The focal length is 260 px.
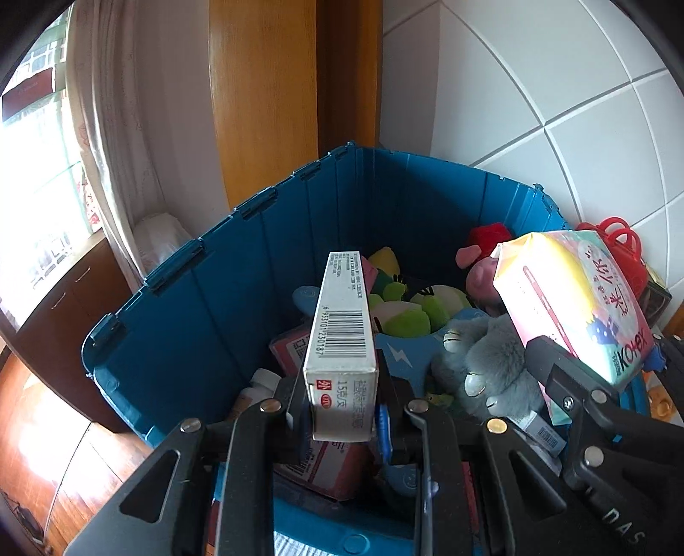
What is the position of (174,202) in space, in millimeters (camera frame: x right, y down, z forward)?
(-703, -355, 908)

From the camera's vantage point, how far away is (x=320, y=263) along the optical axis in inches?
16.21

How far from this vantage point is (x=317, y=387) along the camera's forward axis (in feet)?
0.263

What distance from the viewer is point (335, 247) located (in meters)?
0.455

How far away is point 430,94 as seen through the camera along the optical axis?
482 millimetres

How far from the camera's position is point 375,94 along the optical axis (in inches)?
17.47

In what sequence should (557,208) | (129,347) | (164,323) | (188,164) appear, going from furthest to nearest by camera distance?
(188,164) → (557,208) → (164,323) → (129,347)

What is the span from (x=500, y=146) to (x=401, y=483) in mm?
705

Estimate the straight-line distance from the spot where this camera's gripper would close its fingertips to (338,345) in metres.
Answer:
0.045

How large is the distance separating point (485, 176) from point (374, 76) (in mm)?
307

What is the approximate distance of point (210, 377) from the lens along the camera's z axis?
0.229m

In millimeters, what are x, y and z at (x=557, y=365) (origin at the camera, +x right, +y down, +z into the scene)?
(85, 31, 75)

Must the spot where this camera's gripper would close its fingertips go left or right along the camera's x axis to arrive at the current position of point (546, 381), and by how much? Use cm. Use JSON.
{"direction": "right", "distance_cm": 8.4}

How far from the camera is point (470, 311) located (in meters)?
0.317

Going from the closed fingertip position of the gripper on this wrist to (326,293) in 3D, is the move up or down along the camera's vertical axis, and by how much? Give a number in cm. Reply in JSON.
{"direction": "up", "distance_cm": 3.2}

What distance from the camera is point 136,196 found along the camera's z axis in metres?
0.771

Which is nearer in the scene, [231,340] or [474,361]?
[474,361]

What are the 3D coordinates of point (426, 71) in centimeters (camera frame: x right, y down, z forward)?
(20.1, -51.0, 44.5)

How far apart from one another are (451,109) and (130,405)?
76.0 centimetres

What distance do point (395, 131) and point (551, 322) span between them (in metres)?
0.637

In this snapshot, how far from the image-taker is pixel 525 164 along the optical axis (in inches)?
19.86

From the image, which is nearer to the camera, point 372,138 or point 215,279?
point 215,279

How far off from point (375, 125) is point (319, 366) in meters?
0.563

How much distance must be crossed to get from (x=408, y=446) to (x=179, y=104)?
106.8 centimetres

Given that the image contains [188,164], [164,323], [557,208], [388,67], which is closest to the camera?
[164,323]

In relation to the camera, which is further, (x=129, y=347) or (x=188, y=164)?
(x=188, y=164)

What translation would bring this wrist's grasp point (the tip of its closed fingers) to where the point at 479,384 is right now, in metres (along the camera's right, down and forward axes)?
(0.107, 0.041, 0.044)
